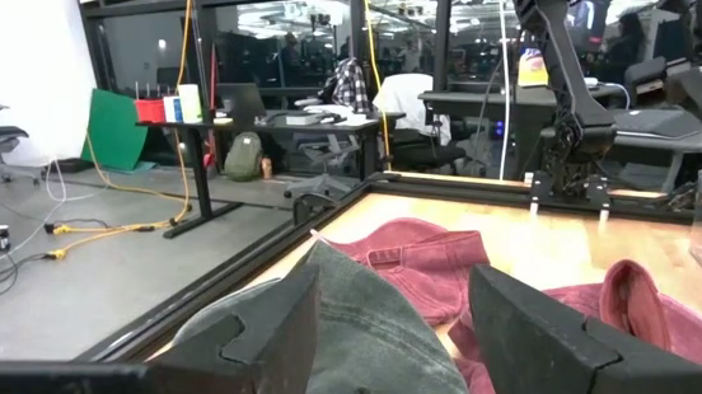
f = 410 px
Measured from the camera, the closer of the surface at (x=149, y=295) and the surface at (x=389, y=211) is the surface at (x=389, y=211).
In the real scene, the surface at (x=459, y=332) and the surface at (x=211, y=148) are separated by 3.5 m, point to point.
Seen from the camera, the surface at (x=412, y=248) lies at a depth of 0.5 m.
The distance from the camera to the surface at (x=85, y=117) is 3.6 m.
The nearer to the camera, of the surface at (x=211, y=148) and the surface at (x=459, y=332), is the surface at (x=459, y=332).
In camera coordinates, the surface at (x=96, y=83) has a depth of 3.6 m.
